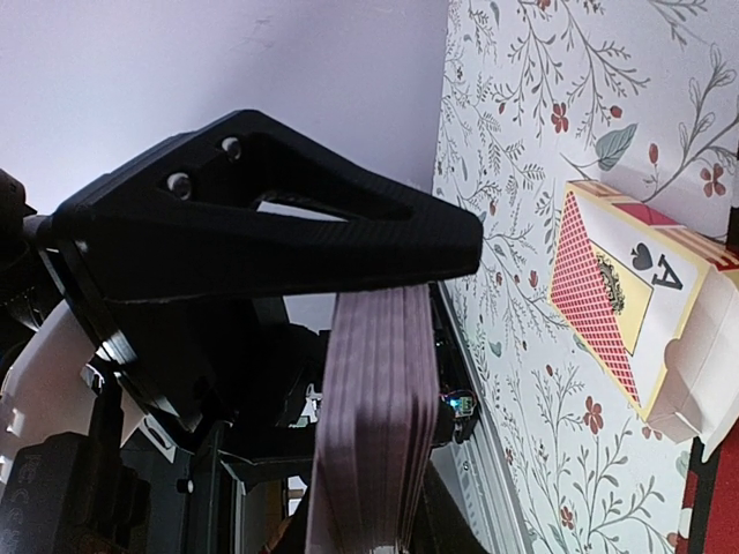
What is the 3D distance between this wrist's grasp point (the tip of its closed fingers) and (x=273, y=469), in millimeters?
43

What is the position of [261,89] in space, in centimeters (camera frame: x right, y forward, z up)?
(-13.4, 43.2, 22.6)

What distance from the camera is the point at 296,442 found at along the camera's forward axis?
117mm

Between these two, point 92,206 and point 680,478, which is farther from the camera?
point 680,478

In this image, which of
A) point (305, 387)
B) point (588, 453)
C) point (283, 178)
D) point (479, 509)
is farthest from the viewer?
point (479, 509)

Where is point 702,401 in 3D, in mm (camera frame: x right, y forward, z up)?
(119, 102, -46)

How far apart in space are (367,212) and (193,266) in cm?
4.3

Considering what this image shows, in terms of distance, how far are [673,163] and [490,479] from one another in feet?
1.022

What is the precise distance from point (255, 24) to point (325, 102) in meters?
0.130

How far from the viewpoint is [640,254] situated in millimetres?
115

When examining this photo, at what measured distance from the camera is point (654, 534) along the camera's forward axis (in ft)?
0.383

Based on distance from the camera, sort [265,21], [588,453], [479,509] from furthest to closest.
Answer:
1. [265,21]
2. [479,509]
3. [588,453]

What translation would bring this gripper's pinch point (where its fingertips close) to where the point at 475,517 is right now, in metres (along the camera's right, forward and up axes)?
(0.109, 0.261, -0.206)

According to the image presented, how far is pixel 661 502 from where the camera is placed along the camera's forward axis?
0.385ft

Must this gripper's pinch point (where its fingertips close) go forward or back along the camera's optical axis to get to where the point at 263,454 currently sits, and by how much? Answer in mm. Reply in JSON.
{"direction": "forward", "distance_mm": 21}

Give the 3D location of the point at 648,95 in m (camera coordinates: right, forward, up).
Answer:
(0.113, 0.122, 0.073)

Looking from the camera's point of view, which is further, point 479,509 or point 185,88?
point 185,88

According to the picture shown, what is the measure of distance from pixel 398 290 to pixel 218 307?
7.0 cm

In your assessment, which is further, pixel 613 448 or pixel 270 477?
pixel 613 448

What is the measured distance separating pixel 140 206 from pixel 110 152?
518 mm

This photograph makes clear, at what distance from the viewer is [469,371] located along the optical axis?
38.2 centimetres

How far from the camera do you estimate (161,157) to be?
82mm

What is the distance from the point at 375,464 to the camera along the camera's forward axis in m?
0.061

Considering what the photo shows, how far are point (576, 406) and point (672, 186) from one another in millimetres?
132

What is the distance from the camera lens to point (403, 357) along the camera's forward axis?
6.7 centimetres

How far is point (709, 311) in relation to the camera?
90 mm

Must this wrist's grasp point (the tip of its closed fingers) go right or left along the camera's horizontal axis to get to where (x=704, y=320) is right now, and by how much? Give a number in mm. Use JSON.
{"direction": "right", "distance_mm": 103}
